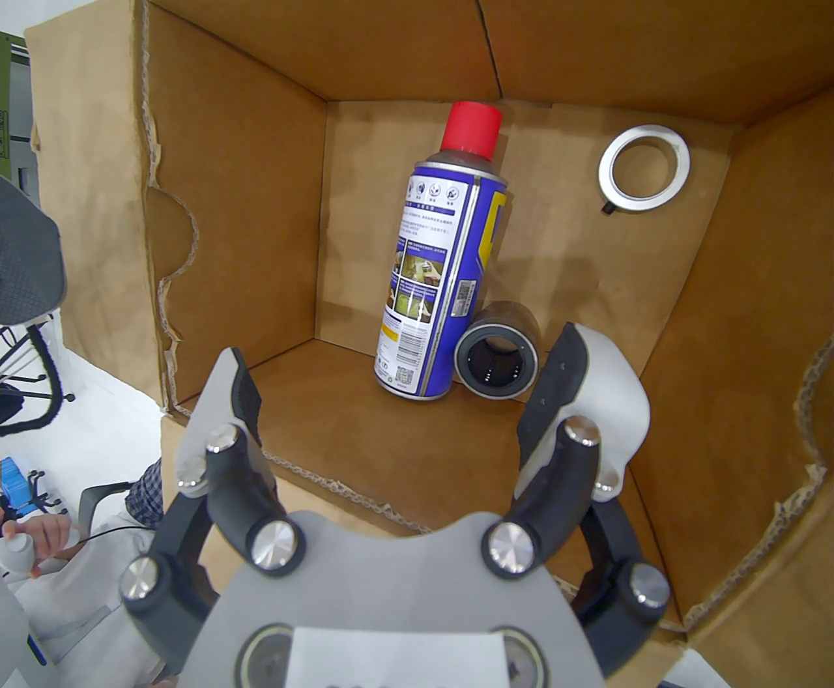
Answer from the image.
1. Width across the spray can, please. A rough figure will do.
about 6 cm
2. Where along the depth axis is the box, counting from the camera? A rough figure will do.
about 19 cm
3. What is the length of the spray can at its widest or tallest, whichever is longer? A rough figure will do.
about 19 cm
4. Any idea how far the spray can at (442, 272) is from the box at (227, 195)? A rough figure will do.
about 14 cm
